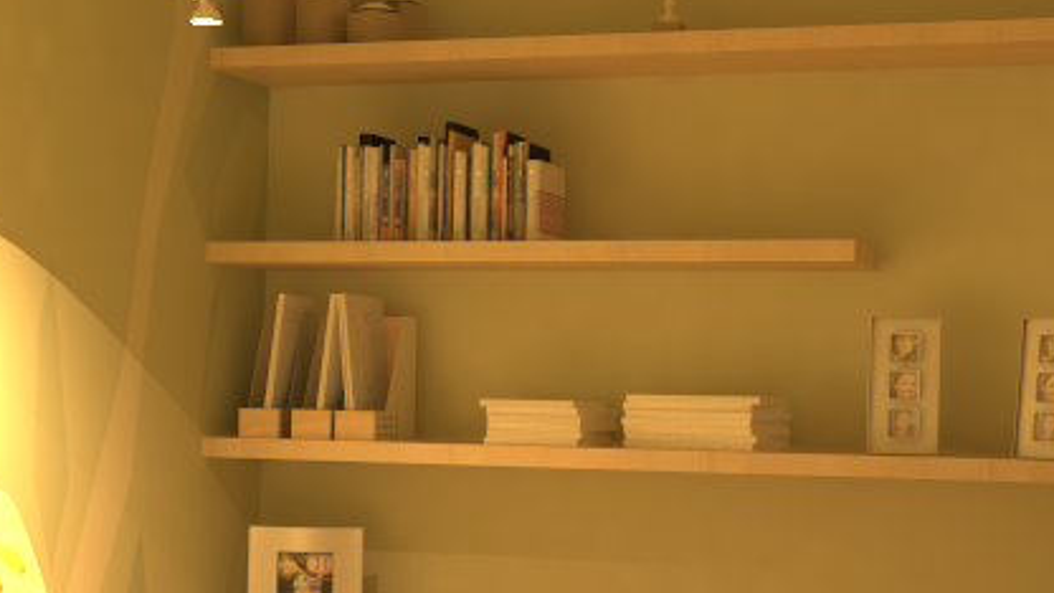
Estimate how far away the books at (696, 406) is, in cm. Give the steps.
Endpoints: (624, 405), (789, 407)
Actual span ≈ 32.6 cm
Span in pixels = sqrt((789 - 624)^2 + (407 - 405)^2) = 165 px
Focal length ≈ 2250 px
Distance = focal length * actual span / span in pixels = 2250 * 32.6 / 165 = 444.5 cm
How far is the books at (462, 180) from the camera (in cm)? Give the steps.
Endpoints: (462, 122), (454, 240)
Actual span ≈ 24.1 cm
Span in pixels = sqrt((462 - 454)^2 + (240 - 122)^2) = 118 px
Distance = focal length * actual span / span in pixels = 2250 * 24.1 / 118 = 459.5 cm
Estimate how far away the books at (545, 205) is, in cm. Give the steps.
Endpoints: (544, 160), (544, 239)
Actual span ≈ 15.8 cm
Span in pixels = 239 - 160 = 79 px
Distance = focal length * actual span / span in pixels = 2250 * 15.8 / 79 = 450.0 cm
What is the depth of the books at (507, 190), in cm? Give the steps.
Endpoints: (509, 144), (509, 239)
Actual span ≈ 19.3 cm
Span in pixels = 239 - 144 = 95 px
Distance = focal length * actual span / span in pixels = 2250 * 19.3 / 95 = 457.1 cm
